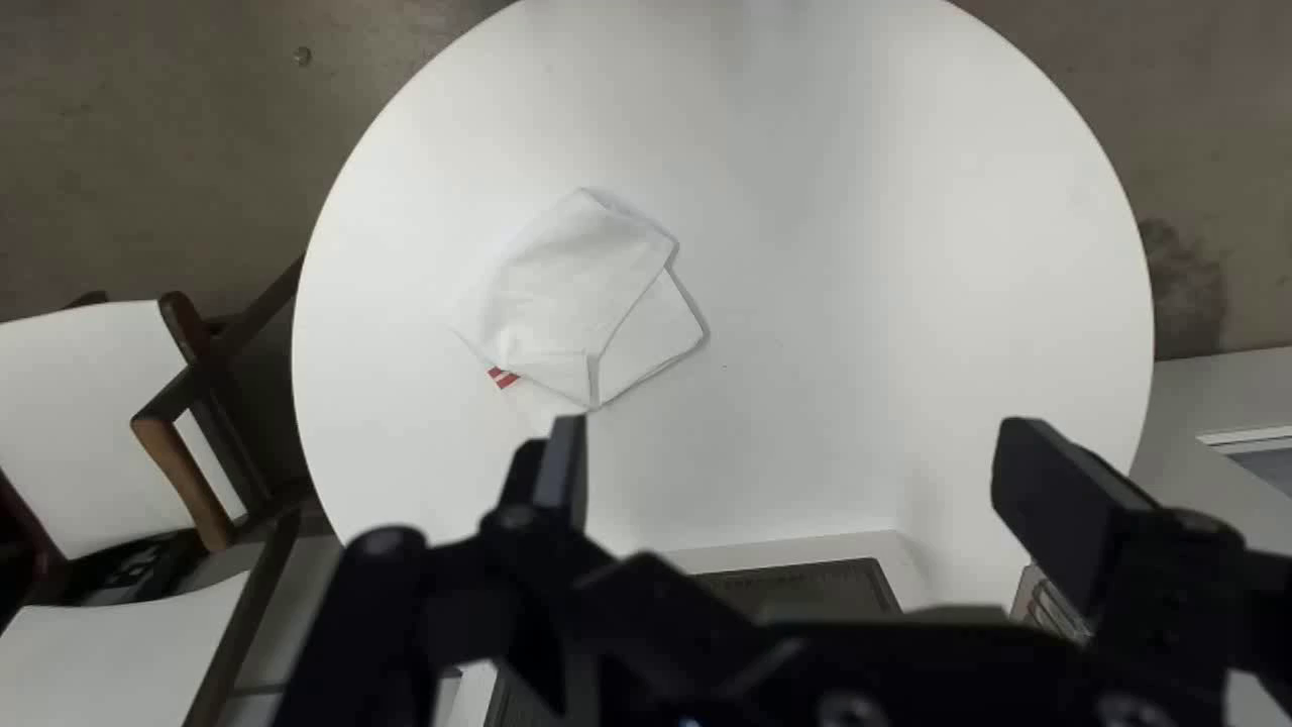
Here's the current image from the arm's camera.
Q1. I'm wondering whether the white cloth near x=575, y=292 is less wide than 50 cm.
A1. Yes.

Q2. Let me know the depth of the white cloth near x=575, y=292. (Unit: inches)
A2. Around 27.0 in.

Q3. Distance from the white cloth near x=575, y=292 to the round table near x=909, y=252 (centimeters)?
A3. Around 30.9 cm.

